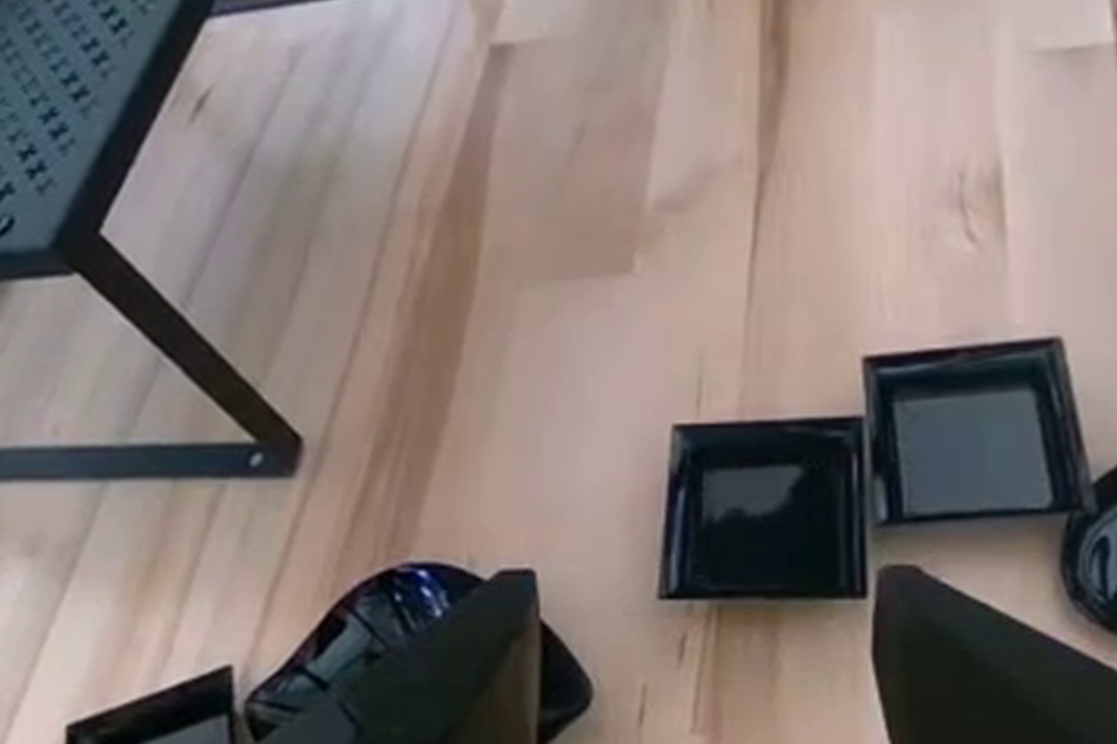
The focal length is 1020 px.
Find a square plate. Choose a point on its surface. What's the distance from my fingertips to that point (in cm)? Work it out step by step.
Where the fingertips would meet: at (717, 625), depth ≈ 11.0 cm
Square plate: at (764, 510), depth ≈ 32.6 cm
Ahead = object depth - fingertip depth = 32.6 - 11.0 = 21.6 cm
Right of the fingertips ≈ 3.5 cm
Down from the fingertips ≈ 0.1 cm
Total distance = √(ahead² + right² + down²) = √(21.6² + 3.5² + 0.1²) = 21.9 cm
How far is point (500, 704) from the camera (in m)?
0.08
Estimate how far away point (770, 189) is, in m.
0.40
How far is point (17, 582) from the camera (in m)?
0.40
